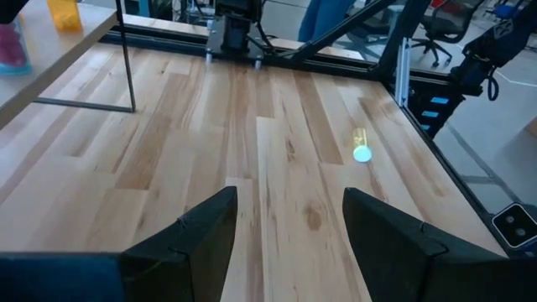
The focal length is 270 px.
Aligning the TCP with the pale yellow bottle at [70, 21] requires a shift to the left.
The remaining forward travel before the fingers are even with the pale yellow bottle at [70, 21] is 19.4 centimeters.
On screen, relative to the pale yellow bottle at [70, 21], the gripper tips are lower.
